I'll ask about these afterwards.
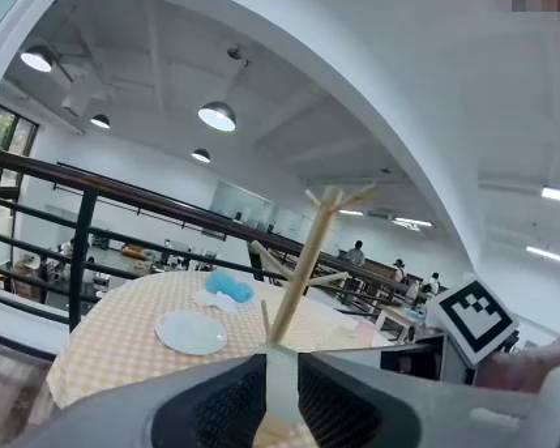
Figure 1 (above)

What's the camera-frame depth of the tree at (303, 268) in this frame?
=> 0.23 metres
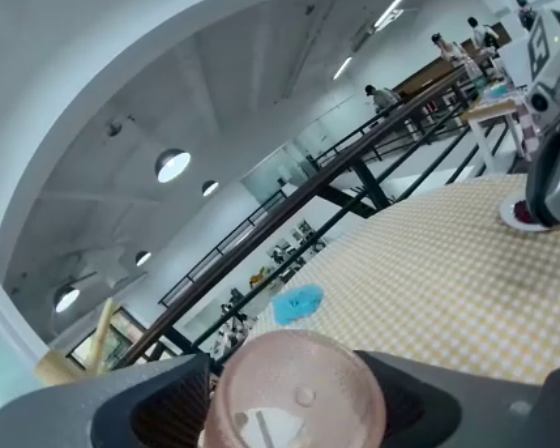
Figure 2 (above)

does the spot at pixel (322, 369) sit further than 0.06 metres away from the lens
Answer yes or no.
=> Yes
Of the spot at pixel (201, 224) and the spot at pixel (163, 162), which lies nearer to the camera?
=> The spot at pixel (163, 162)
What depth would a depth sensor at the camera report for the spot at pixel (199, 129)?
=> 4.90 metres
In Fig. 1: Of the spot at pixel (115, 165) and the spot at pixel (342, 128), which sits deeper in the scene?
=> The spot at pixel (115, 165)
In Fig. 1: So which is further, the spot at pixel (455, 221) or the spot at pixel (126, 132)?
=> The spot at pixel (126, 132)
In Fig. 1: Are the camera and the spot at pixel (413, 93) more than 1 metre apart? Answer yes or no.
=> Yes
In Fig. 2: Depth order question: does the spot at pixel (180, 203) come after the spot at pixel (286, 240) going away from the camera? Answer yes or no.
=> No
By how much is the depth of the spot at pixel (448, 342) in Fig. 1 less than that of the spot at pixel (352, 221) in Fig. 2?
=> 3.86 metres
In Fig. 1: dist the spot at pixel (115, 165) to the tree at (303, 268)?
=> 7.22 metres
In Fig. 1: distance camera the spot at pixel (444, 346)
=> 0.11 metres
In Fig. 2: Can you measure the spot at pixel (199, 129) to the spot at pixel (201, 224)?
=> 3.00 metres
